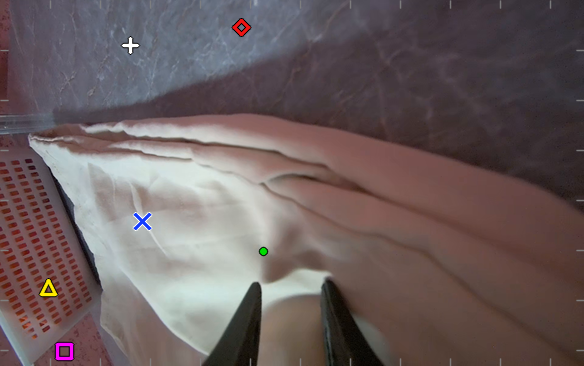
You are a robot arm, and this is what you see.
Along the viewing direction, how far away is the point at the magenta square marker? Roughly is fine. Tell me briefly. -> Roughly 564mm.
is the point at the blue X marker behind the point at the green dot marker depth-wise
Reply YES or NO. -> YES
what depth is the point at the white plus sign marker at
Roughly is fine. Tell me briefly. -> Approximately 134mm.
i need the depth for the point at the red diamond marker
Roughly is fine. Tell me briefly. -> Depth: 87mm.
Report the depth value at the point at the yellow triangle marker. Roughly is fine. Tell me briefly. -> The depth is 324mm.
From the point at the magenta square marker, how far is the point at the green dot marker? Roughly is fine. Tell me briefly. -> Best guess: 868mm.
